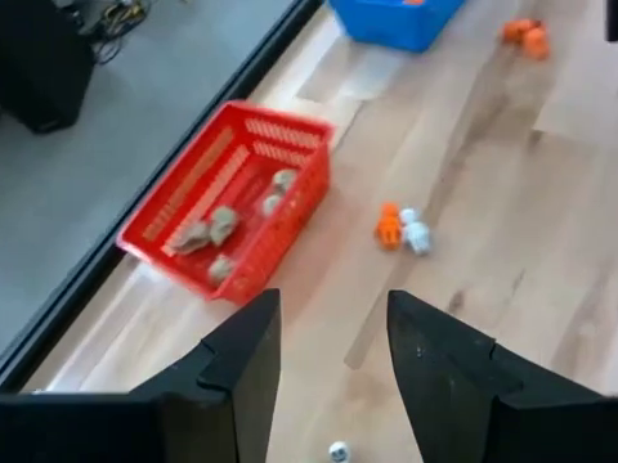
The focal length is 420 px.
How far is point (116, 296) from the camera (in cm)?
36.5
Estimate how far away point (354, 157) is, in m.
0.357
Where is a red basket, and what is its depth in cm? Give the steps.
Location: (229, 193)
Endpoints: (180, 156), (299, 235)
Span in pixels = sqrt((299 - 180)**2 + (235 - 156)**2) = 143 px
Physical span ~ 11.8 cm
Distance from the camera = focal length * physical span / span in pixels = 420 * 11.8 / 143 = 34.7 cm
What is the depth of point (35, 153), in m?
2.170
